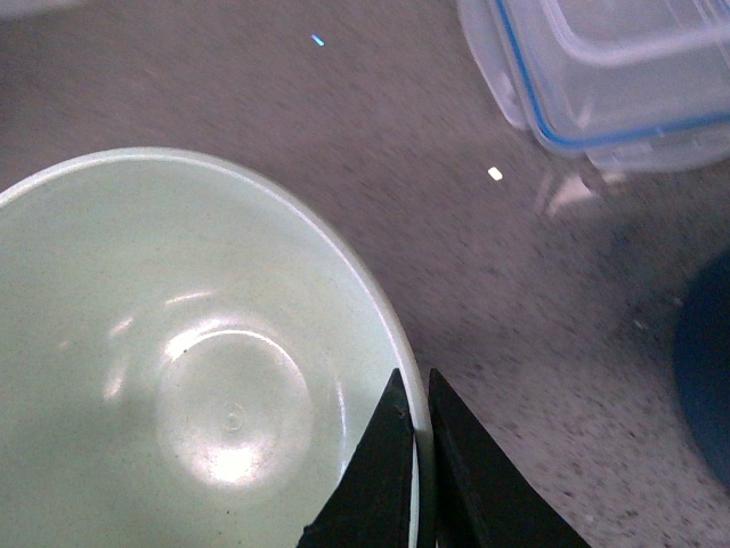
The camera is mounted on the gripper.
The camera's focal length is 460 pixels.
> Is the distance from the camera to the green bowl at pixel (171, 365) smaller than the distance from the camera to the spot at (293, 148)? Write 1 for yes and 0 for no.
1
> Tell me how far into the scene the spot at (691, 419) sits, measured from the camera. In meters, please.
0.201
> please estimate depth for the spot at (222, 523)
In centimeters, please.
14.0
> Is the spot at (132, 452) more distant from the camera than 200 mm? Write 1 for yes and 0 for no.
0
